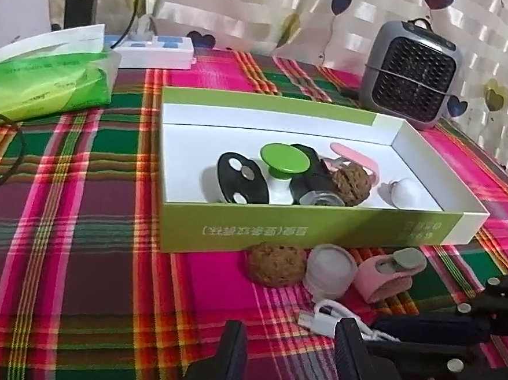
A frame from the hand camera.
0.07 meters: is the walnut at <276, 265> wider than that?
No

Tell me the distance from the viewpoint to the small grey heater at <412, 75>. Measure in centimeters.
39.6 centimeters

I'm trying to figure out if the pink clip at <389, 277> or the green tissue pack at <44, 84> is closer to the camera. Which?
The pink clip

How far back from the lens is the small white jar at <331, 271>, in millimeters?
184 millimeters

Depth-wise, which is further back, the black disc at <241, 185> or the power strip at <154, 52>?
The power strip

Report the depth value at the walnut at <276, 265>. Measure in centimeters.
17.4 centimeters

